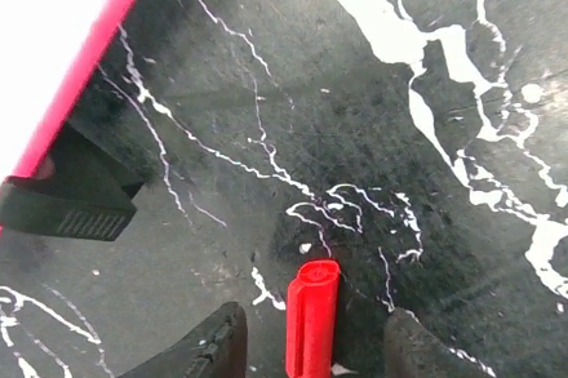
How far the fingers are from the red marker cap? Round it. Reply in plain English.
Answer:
Distance from the fingertips to the red marker cap: 1 cm.
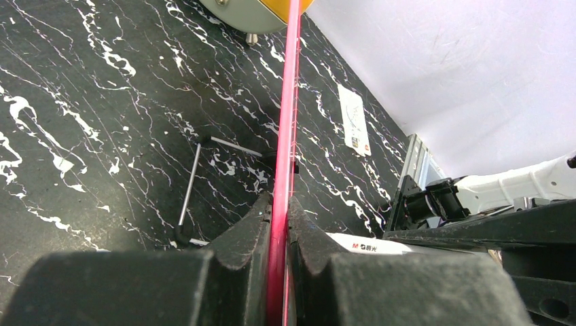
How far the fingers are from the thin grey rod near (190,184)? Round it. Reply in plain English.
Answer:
Distance from the fingertips to the thin grey rod near (190,184): 26 cm.
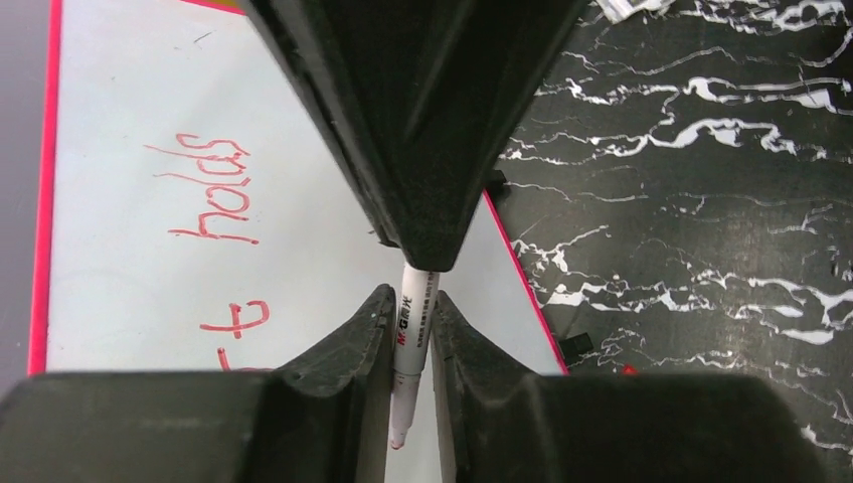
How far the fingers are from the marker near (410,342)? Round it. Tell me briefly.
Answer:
Distance from the fingertips to the marker near (410,342): 3 cm.
